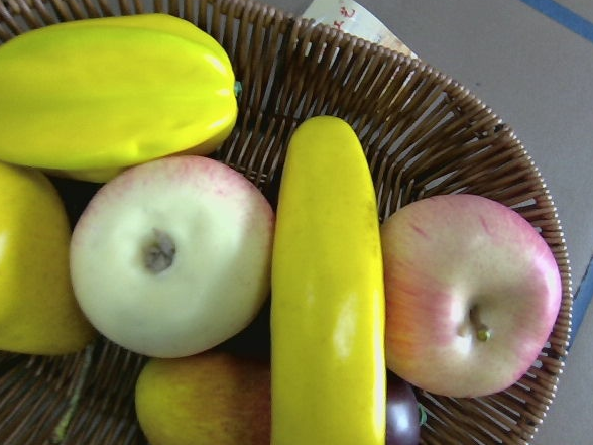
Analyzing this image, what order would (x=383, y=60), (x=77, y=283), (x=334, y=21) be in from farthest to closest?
1. (x=334, y=21)
2. (x=383, y=60)
3. (x=77, y=283)

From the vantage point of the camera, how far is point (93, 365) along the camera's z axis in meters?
0.223

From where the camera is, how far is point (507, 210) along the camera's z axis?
0.182 meters

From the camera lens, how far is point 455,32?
25.6 cm

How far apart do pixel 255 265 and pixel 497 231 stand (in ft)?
0.291

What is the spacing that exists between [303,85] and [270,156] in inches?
1.50

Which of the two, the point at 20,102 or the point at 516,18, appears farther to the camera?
the point at 516,18

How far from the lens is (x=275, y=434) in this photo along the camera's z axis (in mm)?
150

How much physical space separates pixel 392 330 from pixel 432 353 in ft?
0.053

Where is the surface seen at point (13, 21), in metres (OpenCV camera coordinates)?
(-0.116, -0.082, 0.192)

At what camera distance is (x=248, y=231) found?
0.167m

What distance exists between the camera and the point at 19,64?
6.50 inches

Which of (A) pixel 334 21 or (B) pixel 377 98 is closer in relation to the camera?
(B) pixel 377 98

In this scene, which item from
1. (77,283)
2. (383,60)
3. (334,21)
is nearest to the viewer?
(77,283)

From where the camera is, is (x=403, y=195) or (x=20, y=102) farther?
(x=403, y=195)

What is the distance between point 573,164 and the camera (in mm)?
262

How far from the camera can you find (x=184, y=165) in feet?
0.556

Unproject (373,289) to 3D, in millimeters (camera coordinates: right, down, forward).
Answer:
(25, 22, 153)

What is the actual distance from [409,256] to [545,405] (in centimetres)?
10.7

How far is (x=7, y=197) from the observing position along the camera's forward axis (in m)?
0.166

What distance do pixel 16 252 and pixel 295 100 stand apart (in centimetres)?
13.6

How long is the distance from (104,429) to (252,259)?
0.119m

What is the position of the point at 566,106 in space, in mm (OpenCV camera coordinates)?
(153, -66, 262)
